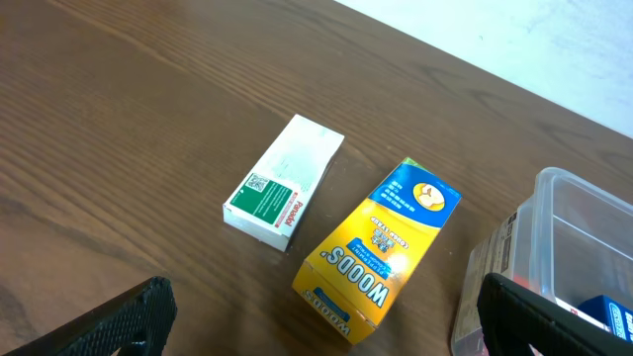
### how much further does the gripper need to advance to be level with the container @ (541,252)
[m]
Along the gripper's pointing direction, the container @ (541,252) lies ahead of the fingertips by 0.064 m.

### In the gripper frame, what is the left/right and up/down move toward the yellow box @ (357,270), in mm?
To line the gripper up with the yellow box @ (357,270) in its own frame, it should move 24 mm to the right and 65 mm down.

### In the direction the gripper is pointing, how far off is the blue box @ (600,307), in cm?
Ignoring sideways offset, the blue box @ (600,307) is ahead of the fingertips along the tool axis by 9.7 cm.

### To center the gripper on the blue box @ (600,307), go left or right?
Relative to the end effector, the blue box @ (600,307) falls on the right.

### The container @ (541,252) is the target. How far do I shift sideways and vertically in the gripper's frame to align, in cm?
The sideways and vertical offset from the gripper's axis to the container @ (541,252) is 11.8 cm to the right and 3.7 cm down.

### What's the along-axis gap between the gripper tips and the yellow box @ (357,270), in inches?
The approach depth from the fingertips to the yellow box @ (357,270) is about 3.2 in.

